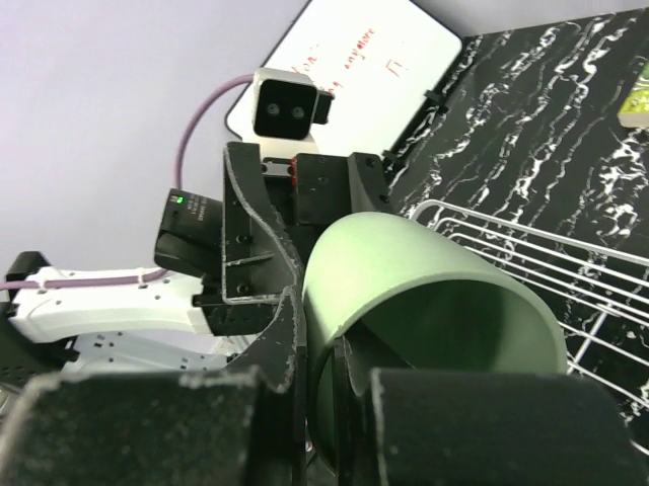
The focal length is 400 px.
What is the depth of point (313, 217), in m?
0.264
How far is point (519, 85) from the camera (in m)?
0.648
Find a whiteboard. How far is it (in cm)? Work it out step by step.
Pixel: (375, 53)
Opposite edges: (294, 24), (415, 113)
Size in the image = sqrt((415 - 294)^2 + (113 - 24)^2) = 150 px
True size ≈ 28.6 cm
Distance = focal length * true size / size in the image = 400 * 28.6 / 150 = 76.3 cm
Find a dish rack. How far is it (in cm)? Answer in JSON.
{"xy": [593, 286], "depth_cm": 42.5}
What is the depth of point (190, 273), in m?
0.348
